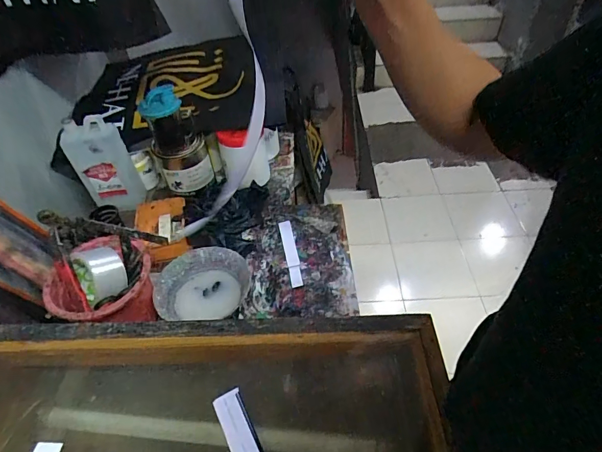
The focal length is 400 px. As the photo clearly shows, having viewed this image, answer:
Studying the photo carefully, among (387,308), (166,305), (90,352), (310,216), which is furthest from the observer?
(387,308)

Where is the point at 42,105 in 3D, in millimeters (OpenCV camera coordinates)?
(-556, -258, 850)

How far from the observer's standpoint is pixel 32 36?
749mm

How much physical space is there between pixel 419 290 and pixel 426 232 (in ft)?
0.886

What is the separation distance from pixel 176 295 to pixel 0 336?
0.794ft

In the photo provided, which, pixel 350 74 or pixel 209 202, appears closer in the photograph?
pixel 209 202

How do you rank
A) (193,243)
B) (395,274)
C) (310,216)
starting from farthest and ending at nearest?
(395,274) > (310,216) > (193,243)

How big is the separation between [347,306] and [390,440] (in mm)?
224

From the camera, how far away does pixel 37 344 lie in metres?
0.490

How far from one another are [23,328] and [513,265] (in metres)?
1.743

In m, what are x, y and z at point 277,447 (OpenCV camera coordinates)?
(-0.029, 0.268, 0.481)

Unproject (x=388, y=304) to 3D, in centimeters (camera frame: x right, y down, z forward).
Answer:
(35.1, 31.6, 158.2)

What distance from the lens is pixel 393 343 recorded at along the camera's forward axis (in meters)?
0.491

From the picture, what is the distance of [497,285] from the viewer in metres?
1.680

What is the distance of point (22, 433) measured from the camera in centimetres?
55.1

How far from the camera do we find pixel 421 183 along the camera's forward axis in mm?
2057

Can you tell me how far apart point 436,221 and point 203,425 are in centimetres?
160.7

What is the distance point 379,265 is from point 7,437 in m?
1.510

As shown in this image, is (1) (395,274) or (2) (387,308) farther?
(1) (395,274)

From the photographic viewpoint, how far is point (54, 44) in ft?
2.557

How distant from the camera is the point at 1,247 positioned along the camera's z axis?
2.063 feet

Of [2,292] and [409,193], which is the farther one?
[409,193]

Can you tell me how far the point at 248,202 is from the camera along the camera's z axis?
85.0cm
